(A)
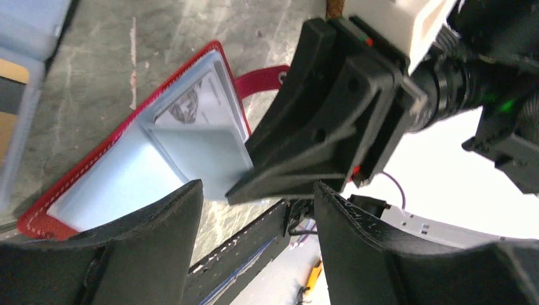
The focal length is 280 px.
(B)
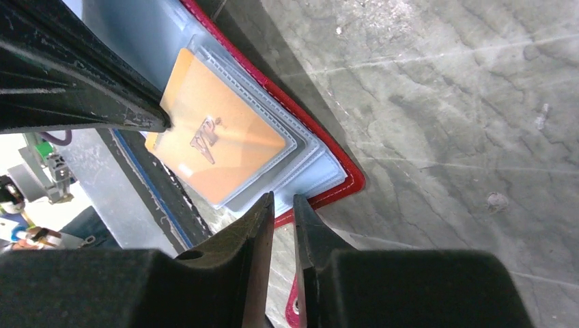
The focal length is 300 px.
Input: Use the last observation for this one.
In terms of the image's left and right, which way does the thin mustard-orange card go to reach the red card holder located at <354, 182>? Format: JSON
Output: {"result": "right"}
